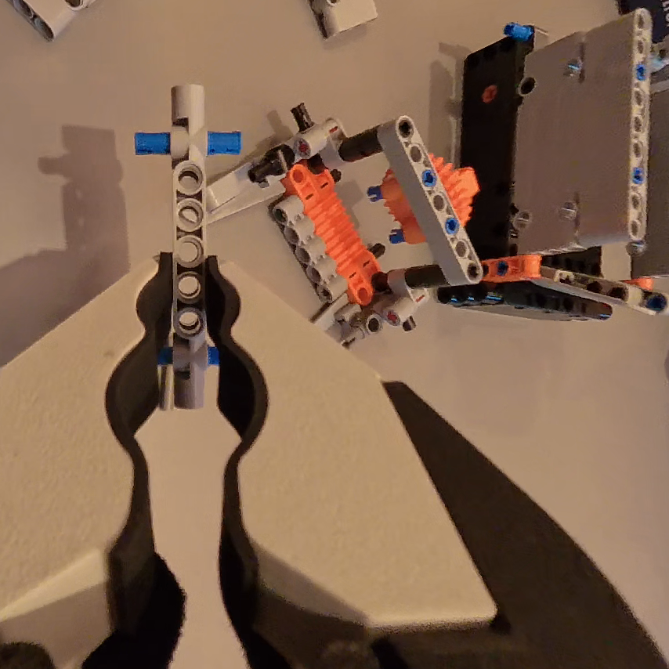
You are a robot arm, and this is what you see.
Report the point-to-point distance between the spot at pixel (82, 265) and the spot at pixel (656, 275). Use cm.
21.7 cm

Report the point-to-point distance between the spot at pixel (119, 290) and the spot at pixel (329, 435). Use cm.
4.9 cm

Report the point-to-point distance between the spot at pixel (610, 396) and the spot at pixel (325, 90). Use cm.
20.2 cm

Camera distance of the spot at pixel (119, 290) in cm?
10.9 cm

